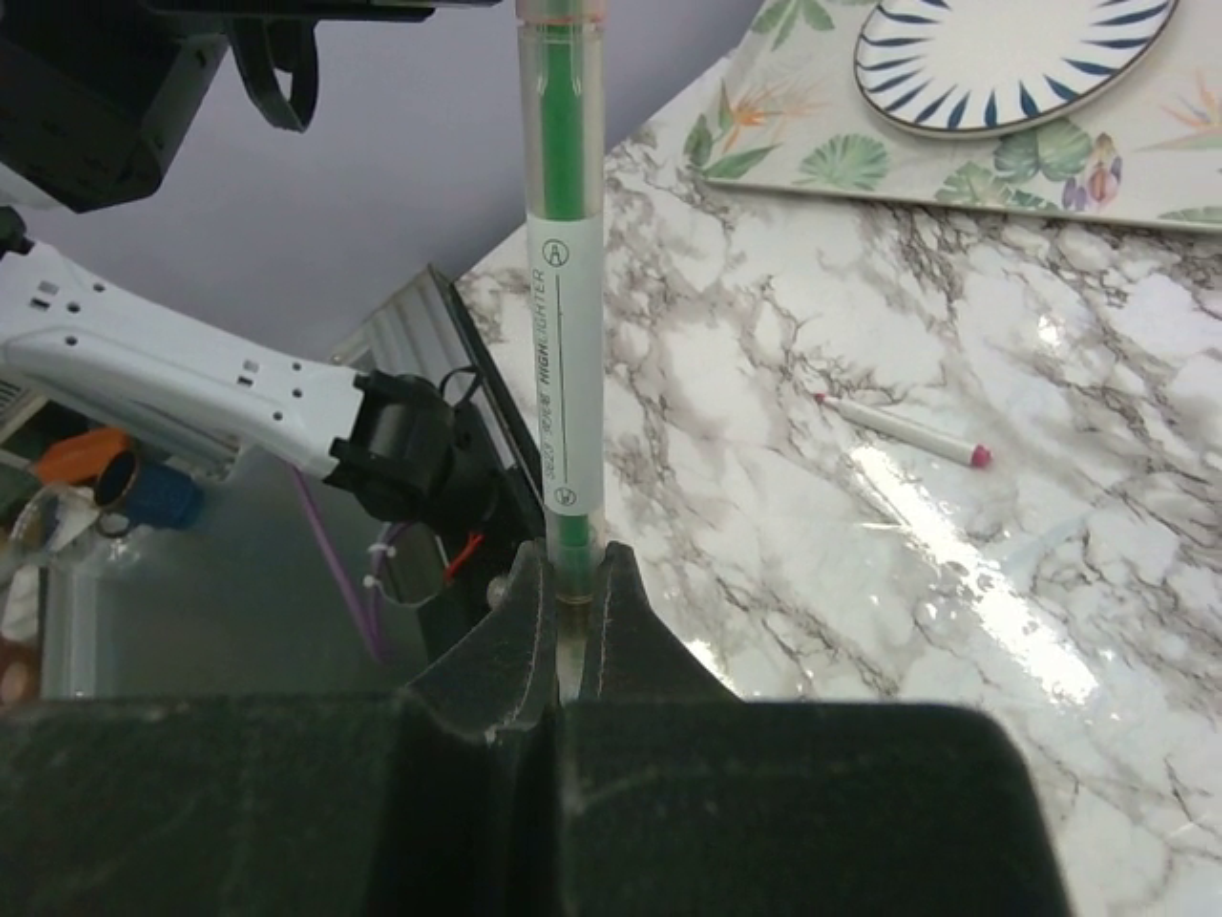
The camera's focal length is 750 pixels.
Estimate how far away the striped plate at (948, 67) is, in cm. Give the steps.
True size ≈ 17.9 cm
Opposite edges: (856, 68), (1129, 68)
Size in pixels = 1129 - 856 = 273 px
Distance = focal length * true size / size in pixels = 750 * 17.9 / 273 = 49.2 cm
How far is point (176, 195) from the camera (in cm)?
61.7
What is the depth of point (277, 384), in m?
0.445
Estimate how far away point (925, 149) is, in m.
0.528
